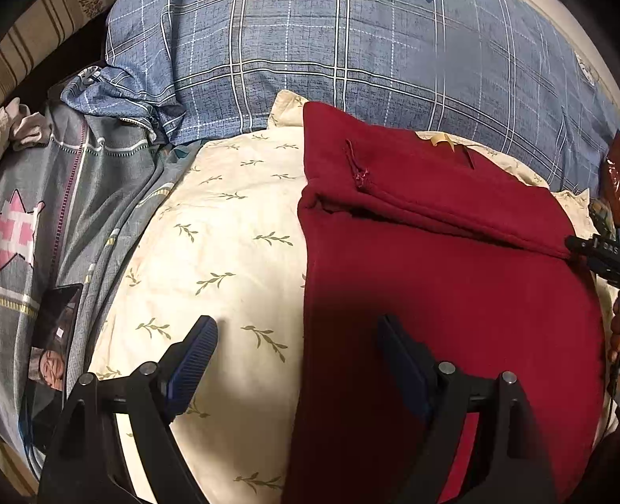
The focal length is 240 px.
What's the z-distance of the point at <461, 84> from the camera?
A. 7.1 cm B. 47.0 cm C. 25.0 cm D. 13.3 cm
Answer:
C
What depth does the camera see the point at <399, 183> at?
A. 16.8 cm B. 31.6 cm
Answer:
A
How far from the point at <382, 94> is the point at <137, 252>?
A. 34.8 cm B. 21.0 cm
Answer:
A
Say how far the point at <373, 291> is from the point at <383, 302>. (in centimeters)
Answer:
0.9 cm.
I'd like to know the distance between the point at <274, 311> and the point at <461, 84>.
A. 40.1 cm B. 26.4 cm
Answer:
A
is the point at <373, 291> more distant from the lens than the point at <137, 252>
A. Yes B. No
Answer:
B
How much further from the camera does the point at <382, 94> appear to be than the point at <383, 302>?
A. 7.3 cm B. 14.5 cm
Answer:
B
